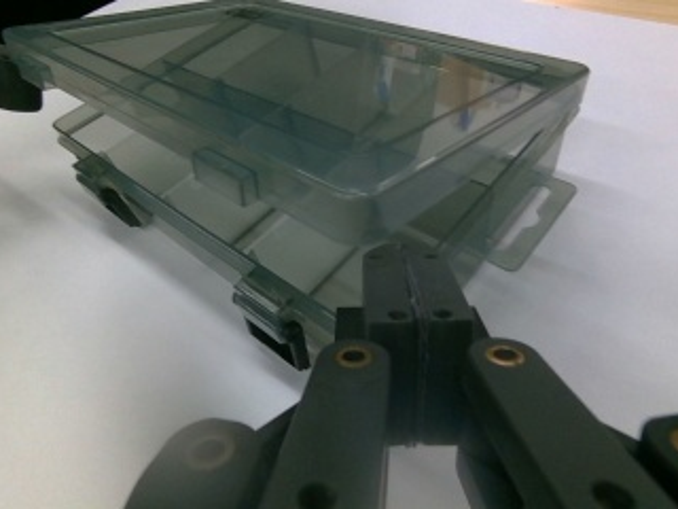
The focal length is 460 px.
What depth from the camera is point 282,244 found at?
0.153 metres

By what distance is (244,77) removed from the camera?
0.759ft

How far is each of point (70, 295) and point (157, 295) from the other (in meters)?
0.042

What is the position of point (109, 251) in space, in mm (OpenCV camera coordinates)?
(-106, -1, 217)

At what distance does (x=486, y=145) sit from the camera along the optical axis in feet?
0.393

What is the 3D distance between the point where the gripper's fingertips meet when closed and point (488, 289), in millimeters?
67

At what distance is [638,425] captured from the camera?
12.7 centimetres

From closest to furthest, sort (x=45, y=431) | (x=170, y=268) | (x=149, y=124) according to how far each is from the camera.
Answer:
(x=149, y=124) < (x=45, y=431) < (x=170, y=268)

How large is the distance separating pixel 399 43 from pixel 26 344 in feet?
0.667

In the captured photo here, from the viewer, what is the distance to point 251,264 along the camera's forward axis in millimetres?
141

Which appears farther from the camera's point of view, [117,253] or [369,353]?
[117,253]

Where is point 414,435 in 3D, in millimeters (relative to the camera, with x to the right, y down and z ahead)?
(13, 30, 76)

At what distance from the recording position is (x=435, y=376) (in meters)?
0.074

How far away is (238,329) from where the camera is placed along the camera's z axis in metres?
0.175

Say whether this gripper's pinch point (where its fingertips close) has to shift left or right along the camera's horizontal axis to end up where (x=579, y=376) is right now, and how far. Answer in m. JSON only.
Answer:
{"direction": "right", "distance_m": 0.061}

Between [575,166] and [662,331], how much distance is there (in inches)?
3.29

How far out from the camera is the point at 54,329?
0.631ft

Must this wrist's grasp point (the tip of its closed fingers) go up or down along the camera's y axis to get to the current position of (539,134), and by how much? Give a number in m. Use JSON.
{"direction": "up", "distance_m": 0.047}

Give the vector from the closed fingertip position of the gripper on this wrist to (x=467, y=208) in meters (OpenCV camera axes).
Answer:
(0.026, -0.020, 0.028)

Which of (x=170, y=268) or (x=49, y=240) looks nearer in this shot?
(x=170, y=268)

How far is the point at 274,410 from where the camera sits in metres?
0.151

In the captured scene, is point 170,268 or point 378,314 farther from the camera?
point 170,268

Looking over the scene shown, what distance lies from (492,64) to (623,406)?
135 millimetres

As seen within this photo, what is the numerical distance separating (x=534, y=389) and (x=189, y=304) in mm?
154

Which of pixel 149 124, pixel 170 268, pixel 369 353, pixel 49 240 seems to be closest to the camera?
pixel 369 353

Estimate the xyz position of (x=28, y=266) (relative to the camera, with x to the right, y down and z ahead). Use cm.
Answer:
(-14.5, 0.5, 22.0)
